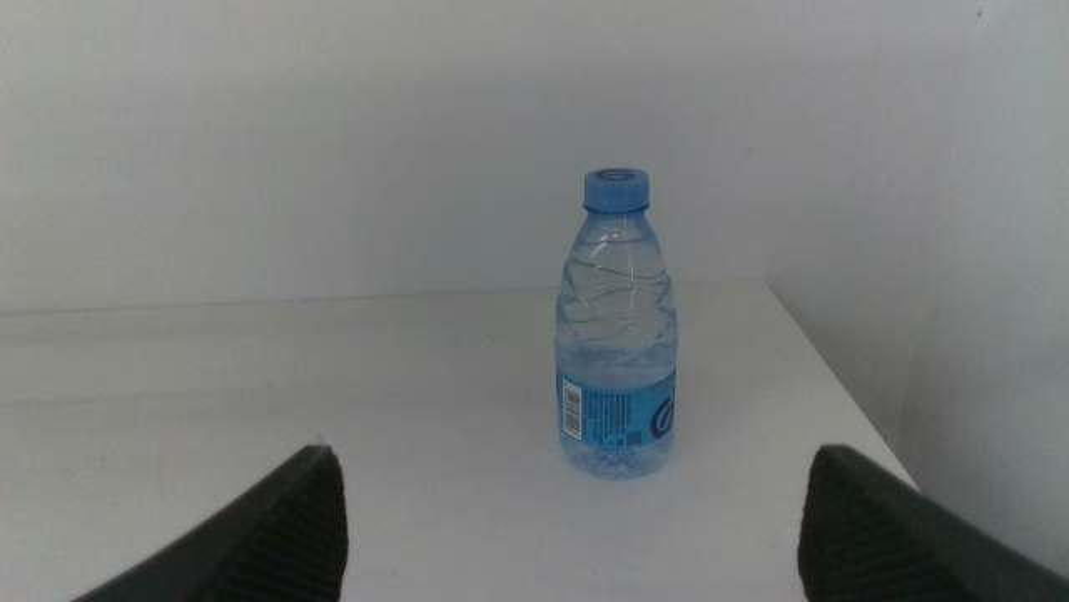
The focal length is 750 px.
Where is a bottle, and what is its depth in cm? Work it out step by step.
Position in the image: (618, 341)
Edges: (557, 323), (675, 323)
Size in the image = 675 - 557 = 118 px
True size ≈ 6.3 cm
Distance from the camera = focal length * true size / size in the image = 750 * 6.3 / 118 = 40.0 cm
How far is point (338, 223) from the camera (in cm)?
62.7
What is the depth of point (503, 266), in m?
0.650
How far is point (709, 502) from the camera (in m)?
0.408
